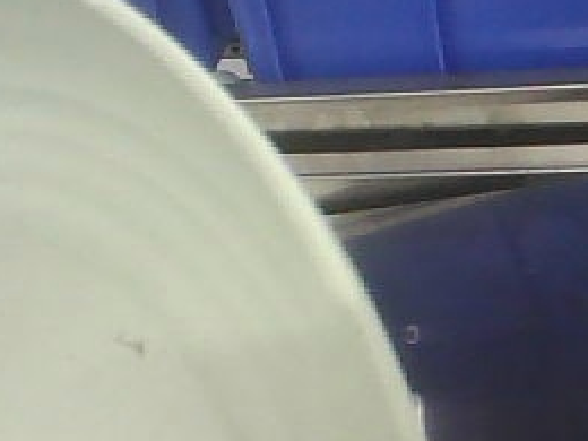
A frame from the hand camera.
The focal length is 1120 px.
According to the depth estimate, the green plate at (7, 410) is sixteen centimetres from the camera.
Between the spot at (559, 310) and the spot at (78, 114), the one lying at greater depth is the spot at (559, 310).
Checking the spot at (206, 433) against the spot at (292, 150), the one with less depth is the spot at (206, 433).
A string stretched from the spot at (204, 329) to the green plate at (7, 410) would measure four centimetres.
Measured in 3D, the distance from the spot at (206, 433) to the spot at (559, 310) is thirty-seven centimetres.
